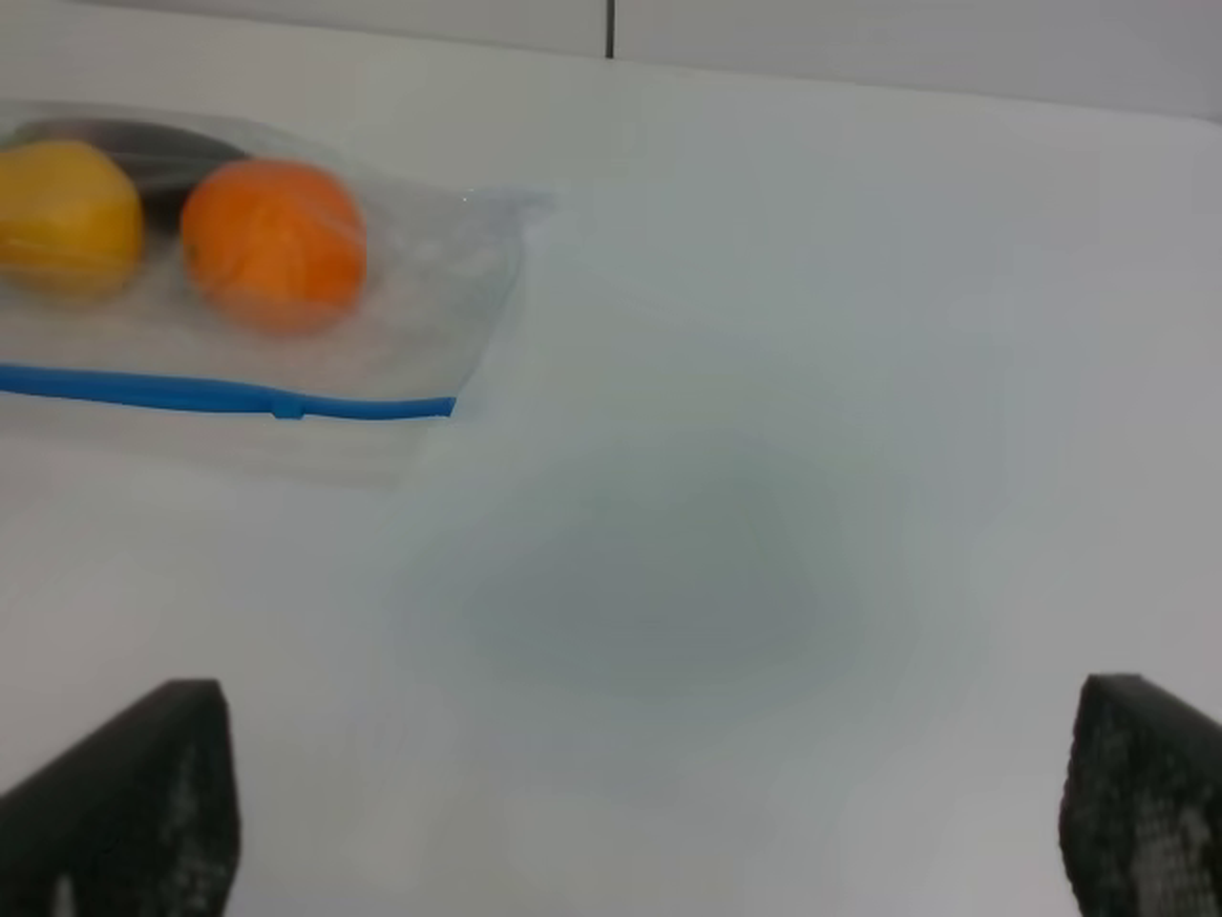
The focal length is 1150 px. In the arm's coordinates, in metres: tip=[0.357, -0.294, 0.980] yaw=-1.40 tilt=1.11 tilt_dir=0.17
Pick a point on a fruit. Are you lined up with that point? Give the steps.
Fruit: pixel (273, 228)
Going straight down, the gripper lands: below the picture
Error right in the picture: about -0.143 m
Error up in the picture: about 0.335 m
Picture right, in the arm's axes = (cos(yaw), sin(yaw)) = (cos(-1.40), sin(-1.40)) = (0.170, -0.985)
Picture up, in the arm's axes = (-sin(yaw), cos(yaw)) = (0.985, 0.170)
Move = error right * picture right + error up * picture up = -0.143 * (0.170, -0.985) + 0.335 * (0.985, 0.170) = (0.306, 0.198) m
Target = tip + move = (0.357, -0.294) + (0.306, 0.198) = (0.663, -0.096) m
Distance to move = sqrt(0.306^2 + 0.198^2) = 0.364 m
Lined up (within 0.02 m)? 0.364 >= 0.02, so no
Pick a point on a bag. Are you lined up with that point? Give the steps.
Bag: pixel (197, 262)
Going straight down, the gripper lands: below the picture
Error right in the picture: about -0.179 m
Error up in the picture: about 0.334 m
Picture right, in the arm's axes = (cos(yaw), sin(yaw)) = (cos(-1.40), sin(-1.40)) = (0.170, -0.985)
Picture up, in the arm's axes = (-sin(yaw), cos(yaw)) = (0.985, 0.170)
Move = error right * picture right + error up * picture up = -0.179 * (0.170, -0.985) + 0.334 * (0.985, 0.170) = (0.299, 0.233) m
Target = tip + move = (0.357, -0.294) + (0.299, 0.233) = (0.656, -0.061) m
Distance to move = sqrt(0.299^2 + 0.233^2) = 0.379 m
Lined up (within 0.02 m)? 0.379 >= 0.02, so no
